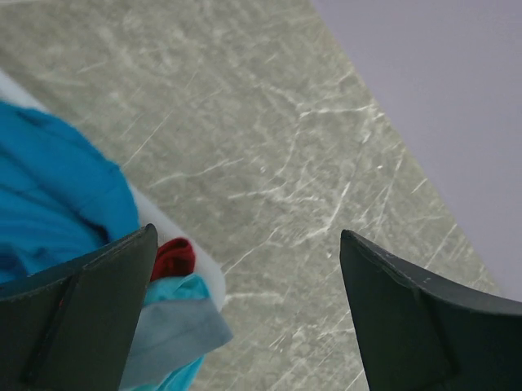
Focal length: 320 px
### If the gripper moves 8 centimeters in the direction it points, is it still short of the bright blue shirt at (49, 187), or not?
no

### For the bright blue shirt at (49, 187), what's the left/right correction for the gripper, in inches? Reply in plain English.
Relative to the jaws, the side-to-side position of the bright blue shirt at (49, 187) is 4.5 inches left.

